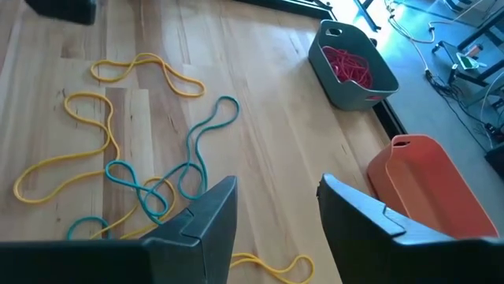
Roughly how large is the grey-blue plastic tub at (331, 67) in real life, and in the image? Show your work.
Real size: about 16.2 cm
Edges: (320, 23), (372, 105)
Size in the image = sqrt((372 - 320)^2 + (105 - 23)^2) = 97 px
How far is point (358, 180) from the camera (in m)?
0.345
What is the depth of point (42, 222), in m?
0.197
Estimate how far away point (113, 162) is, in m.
0.238
